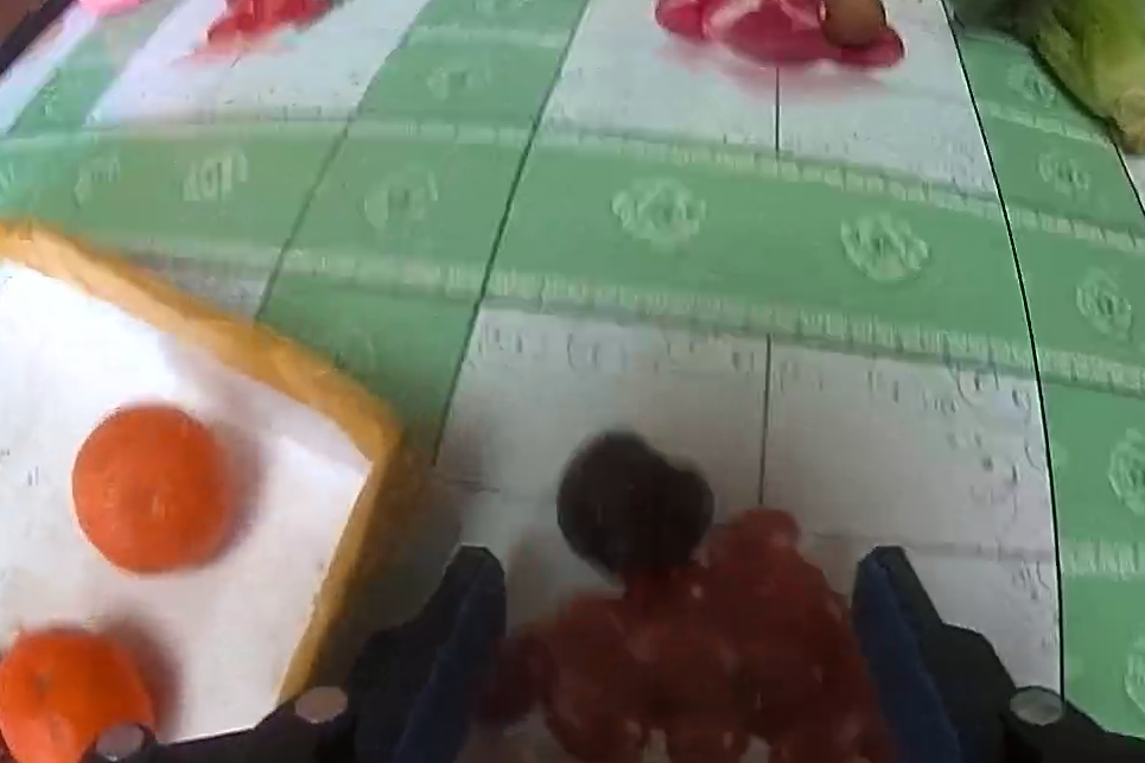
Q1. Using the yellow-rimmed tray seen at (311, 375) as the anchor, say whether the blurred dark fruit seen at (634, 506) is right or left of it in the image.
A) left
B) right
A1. B)

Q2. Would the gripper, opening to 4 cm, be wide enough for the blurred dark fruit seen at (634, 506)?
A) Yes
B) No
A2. A)

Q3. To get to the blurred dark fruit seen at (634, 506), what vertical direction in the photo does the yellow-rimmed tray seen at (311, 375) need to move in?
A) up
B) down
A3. B)

